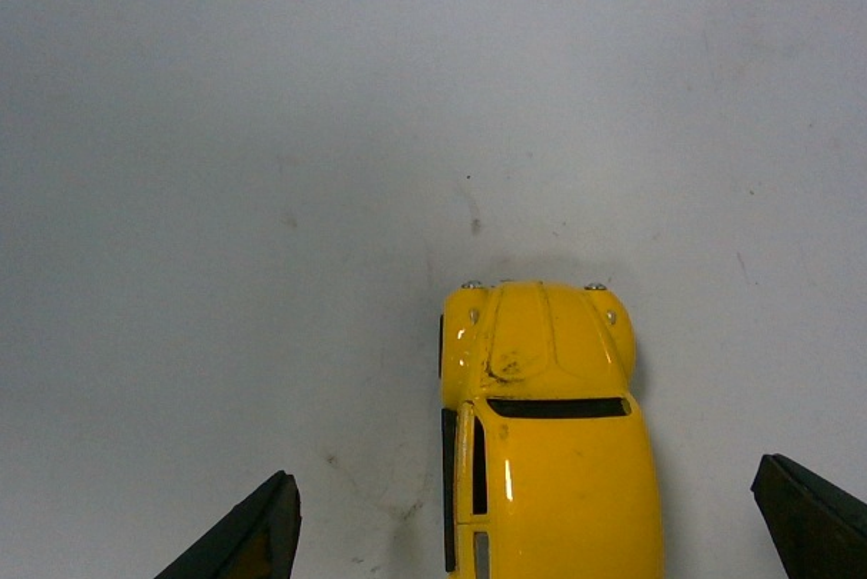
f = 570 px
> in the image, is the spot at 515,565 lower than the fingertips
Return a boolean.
True
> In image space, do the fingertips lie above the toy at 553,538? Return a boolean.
True
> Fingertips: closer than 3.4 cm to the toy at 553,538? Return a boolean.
True
